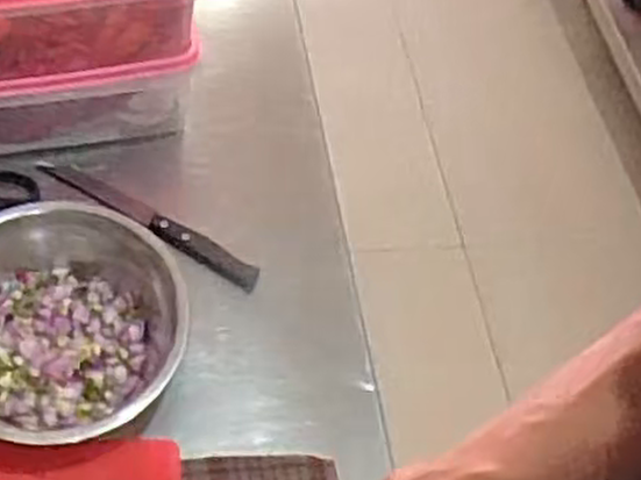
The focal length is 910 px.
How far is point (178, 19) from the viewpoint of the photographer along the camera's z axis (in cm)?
64.6

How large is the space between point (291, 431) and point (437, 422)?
139.1cm

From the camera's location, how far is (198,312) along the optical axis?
0.638 meters

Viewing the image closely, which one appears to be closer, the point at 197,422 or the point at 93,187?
the point at 197,422

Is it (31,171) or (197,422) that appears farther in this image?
(31,171)

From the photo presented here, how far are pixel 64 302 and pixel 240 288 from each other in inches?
5.01

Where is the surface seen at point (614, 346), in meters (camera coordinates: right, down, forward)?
(0.131, 0.049, 0.451)

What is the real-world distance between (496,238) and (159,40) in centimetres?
143.0

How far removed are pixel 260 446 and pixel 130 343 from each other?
11.0 cm

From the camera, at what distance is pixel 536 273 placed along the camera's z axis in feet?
6.816

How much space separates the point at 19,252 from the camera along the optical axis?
61.9 cm

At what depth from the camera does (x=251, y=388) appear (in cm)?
62.5

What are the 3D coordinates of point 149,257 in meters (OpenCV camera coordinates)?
(-0.121, 0.012, 0.637)

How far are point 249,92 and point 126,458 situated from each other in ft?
1.049

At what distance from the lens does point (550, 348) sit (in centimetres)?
218.6

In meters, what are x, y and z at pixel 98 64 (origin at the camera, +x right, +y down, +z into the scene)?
(-0.163, -0.129, 0.652)

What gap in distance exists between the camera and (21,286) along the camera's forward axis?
61.9 centimetres

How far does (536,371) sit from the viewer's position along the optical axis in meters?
2.149

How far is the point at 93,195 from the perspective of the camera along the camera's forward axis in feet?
2.243

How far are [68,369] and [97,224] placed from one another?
0.103 m
